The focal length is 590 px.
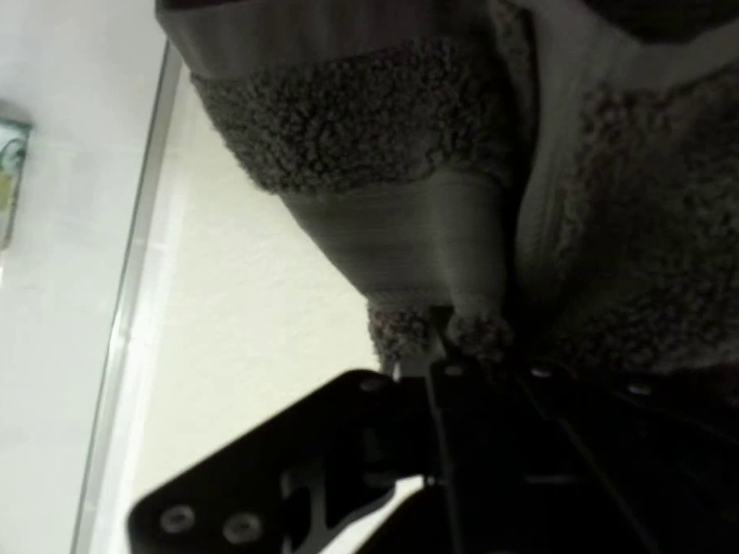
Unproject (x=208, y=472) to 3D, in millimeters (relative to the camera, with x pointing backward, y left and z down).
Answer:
(-94, 26, 31)

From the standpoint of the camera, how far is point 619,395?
0.12m

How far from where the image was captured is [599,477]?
0.09 metres

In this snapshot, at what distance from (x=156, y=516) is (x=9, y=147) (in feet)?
3.78

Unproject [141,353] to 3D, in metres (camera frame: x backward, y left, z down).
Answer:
(-0.704, 0.273, 0.091)

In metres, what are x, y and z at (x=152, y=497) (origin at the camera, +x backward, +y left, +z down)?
(-0.088, 0.033, 0.033)

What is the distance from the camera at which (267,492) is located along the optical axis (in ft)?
0.30

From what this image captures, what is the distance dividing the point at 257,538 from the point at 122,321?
2.399 ft

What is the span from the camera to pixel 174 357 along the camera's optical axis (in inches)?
25.61

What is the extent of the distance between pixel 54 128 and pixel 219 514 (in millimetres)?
1055

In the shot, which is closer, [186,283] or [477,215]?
[477,215]

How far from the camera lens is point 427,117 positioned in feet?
0.50

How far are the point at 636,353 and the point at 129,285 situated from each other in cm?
71.0

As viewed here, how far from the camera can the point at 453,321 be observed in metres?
0.15

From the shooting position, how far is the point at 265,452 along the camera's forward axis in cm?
9.9

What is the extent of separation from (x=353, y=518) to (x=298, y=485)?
24mm

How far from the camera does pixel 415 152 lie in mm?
157

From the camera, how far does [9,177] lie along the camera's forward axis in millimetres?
1036
